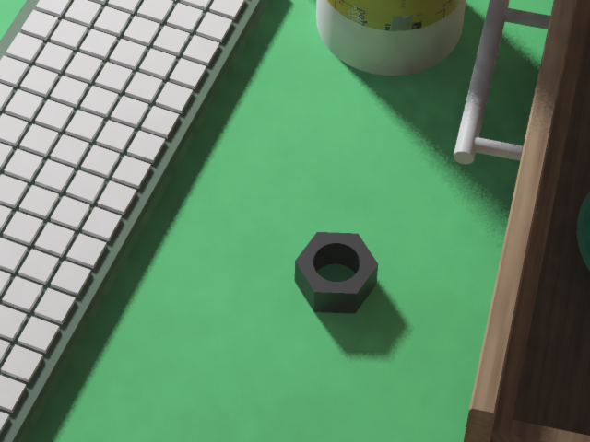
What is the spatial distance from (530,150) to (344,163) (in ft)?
0.533

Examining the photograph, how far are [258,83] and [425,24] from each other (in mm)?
104

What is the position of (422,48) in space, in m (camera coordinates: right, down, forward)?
(0.074, -0.100, 1.089)

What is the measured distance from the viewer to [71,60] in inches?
42.90

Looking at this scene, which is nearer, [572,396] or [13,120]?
[572,396]

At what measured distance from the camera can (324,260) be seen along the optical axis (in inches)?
40.22

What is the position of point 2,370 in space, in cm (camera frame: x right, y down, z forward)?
(-15.0, 7.7, 96.9)

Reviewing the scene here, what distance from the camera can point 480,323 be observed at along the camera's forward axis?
39.64 inches

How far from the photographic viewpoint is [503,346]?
866 mm

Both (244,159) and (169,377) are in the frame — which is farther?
(244,159)

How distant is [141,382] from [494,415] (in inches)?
8.61

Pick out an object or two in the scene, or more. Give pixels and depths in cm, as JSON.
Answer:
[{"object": "nut", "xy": [341, 254], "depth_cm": 101.9}]

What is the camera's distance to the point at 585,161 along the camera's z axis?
41.24 inches

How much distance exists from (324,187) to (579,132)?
5.78 inches

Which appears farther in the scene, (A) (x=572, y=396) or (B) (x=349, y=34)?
(B) (x=349, y=34)

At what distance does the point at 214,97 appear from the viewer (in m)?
1.086

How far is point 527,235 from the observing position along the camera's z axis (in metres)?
0.901

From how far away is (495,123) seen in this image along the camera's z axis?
108.4cm
